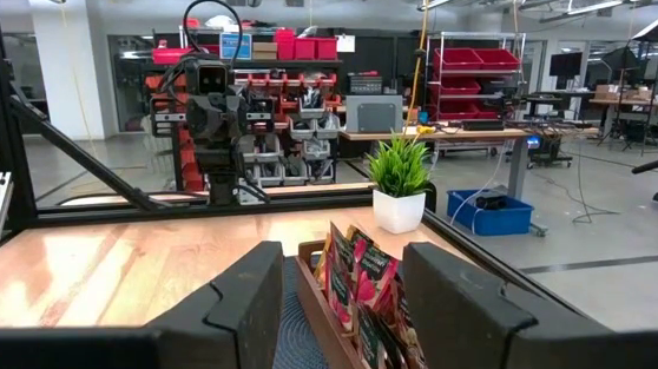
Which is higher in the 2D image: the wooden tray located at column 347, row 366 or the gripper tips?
In the 2D image, the gripper tips appear higher than the wooden tray located at column 347, row 366.

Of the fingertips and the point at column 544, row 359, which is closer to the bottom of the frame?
The point at column 544, row 359 is nearer the bottom of the frame than the fingertips.

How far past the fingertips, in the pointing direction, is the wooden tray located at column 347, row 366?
Around 13.3 centimeters to go.

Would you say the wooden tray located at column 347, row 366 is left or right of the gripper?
Should be right.

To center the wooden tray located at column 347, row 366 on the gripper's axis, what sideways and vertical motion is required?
It's 2.1 centimeters right and 18.1 centimeters down.

